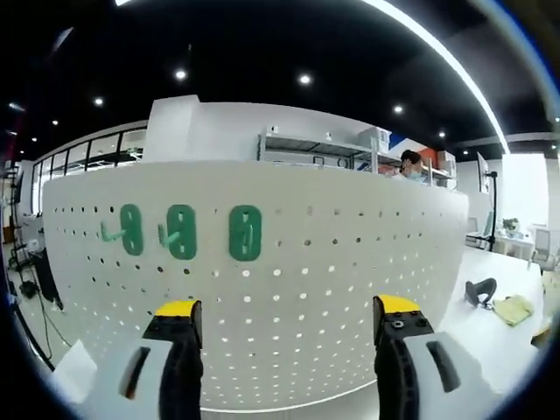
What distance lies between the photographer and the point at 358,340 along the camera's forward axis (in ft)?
0.602

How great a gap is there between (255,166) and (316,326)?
0.543 feet

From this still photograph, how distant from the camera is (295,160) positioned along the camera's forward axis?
8.650 feet

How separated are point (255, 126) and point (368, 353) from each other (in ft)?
9.153

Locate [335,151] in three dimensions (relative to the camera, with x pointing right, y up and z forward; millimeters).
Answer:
(746, 917, 2541)

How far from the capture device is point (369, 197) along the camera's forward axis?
0.533ft

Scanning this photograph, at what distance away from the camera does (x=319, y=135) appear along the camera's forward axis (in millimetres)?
2727

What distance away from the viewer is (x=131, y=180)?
0.116 m

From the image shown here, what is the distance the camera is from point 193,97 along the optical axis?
6.540 ft

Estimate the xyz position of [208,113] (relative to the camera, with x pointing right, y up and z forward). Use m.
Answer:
(-1.137, 1.511, 2.307)

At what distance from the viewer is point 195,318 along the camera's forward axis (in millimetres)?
84

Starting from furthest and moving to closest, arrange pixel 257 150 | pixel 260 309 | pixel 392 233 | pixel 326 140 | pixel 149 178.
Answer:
pixel 257 150, pixel 326 140, pixel 392 233, pixel 260 309, pixel 149 178

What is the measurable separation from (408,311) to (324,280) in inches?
3.79

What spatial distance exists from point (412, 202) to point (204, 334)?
266mm

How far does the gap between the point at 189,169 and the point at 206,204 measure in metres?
0.031

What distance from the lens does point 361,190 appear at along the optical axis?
6.29 inches

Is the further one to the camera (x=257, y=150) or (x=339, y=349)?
(x=257, y=150)

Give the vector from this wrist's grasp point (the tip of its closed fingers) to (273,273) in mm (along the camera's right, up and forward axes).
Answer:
(-7, 1, 25)

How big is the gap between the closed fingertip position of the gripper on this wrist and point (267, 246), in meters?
0.035

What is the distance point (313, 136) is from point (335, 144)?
0.643 metres

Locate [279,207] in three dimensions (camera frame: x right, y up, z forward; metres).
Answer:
(-0.004, 0.005, 0.145)

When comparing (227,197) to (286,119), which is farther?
(286,119)

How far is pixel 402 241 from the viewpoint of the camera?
17.9 centimetres

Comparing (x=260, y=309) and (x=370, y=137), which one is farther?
(x=370, y=137)

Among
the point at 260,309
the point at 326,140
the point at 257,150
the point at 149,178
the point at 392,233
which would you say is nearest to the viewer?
the point at 149,178

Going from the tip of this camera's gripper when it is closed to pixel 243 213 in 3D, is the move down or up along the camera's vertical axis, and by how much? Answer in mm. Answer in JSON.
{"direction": "up", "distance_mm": 51}

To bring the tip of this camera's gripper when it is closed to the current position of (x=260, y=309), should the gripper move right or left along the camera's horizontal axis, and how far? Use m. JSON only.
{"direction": "left", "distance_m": 0.019}
